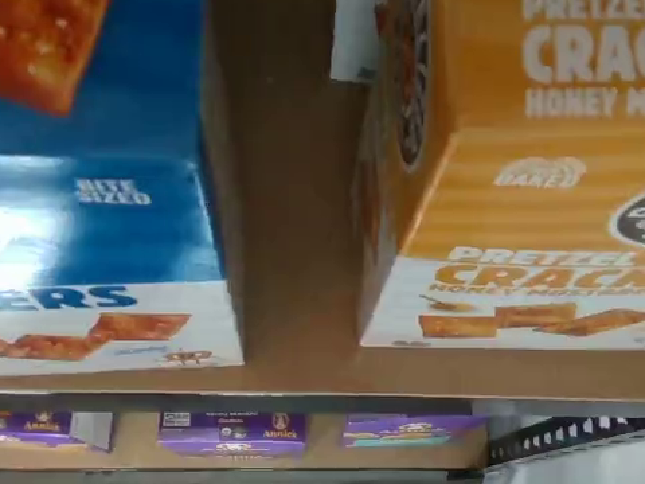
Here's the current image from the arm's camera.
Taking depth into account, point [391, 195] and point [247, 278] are 0.14 meters apart.
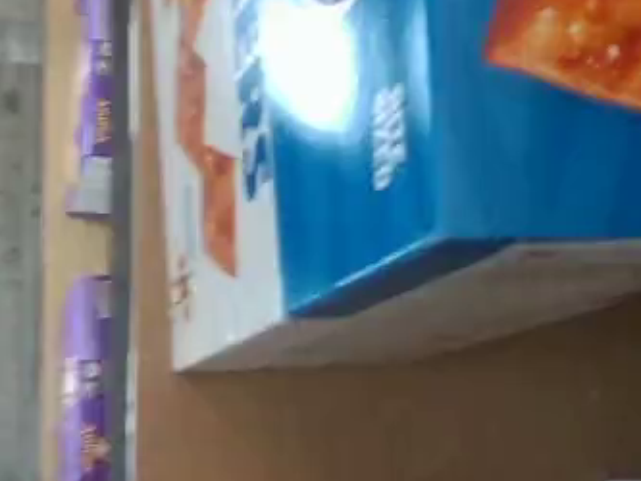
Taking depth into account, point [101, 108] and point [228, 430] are 0.51 meters apart.
